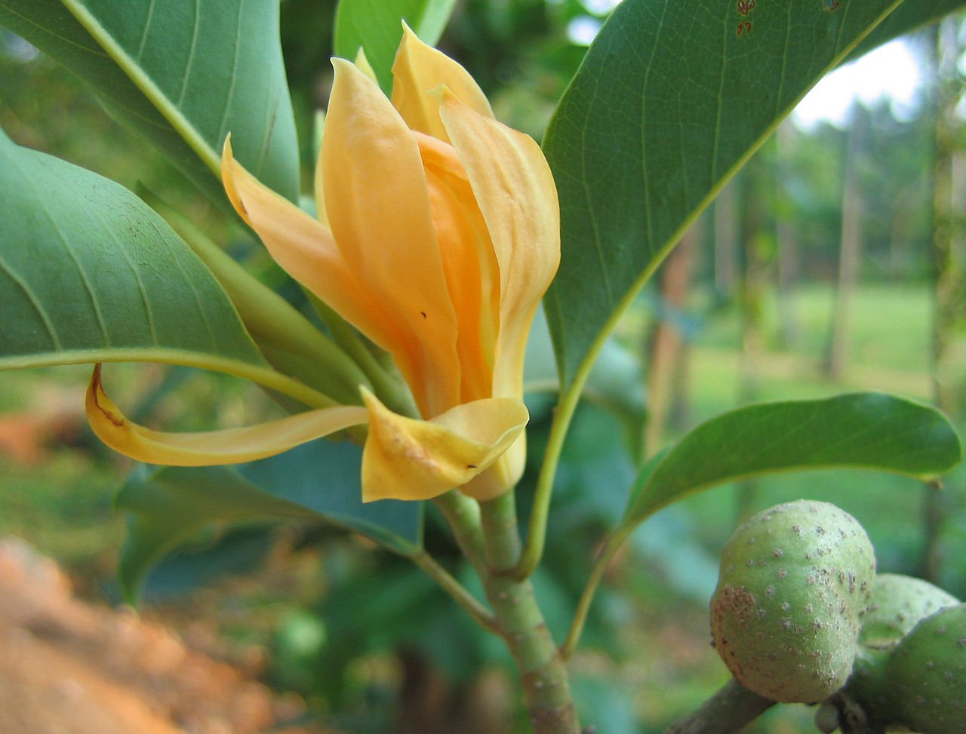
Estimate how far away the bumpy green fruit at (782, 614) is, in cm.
9.2
